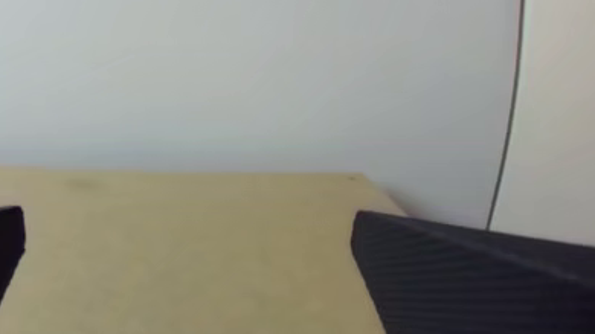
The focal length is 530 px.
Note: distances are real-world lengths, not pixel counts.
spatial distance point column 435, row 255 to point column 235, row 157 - 542 millimeters.
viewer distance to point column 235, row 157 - 617 millimeters.
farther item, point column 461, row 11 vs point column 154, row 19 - Point column 461, row 11.
